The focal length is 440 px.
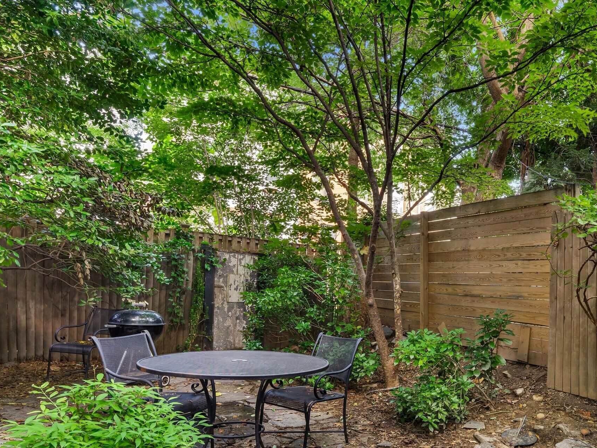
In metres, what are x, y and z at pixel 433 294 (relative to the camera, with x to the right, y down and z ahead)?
(1.62, 0.84, 5.35)

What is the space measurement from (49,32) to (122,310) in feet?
9.95

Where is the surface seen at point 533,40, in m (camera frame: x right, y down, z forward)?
(1.88, -1.47, 3.57)

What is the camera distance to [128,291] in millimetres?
5767

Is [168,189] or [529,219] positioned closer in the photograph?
[529,219]

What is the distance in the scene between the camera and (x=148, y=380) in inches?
116

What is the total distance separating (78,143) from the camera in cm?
378

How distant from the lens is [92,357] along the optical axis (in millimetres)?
6003

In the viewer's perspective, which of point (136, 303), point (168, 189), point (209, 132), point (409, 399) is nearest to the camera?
point (409, 399)

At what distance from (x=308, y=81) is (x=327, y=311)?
9.02ft

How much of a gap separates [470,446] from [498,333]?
967mm

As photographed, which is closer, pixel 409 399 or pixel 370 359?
pixel 409 399

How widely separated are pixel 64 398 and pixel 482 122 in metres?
4.27

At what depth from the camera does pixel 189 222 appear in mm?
12501

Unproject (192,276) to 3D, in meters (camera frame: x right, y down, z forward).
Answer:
(-1.62, 0.80, 6.76)

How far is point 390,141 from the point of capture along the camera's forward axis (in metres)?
4.41

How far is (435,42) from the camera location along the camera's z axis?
3723 millimetres

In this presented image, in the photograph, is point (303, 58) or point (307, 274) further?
point (307, 274)

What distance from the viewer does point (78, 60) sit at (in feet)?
12.6

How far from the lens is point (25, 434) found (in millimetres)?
1447

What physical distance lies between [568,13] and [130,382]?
421 centimetres

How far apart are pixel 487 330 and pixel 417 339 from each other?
59 cm

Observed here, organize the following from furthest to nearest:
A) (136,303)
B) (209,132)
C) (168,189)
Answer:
1. (168,189)
2. (209,132)
3. (136,303)
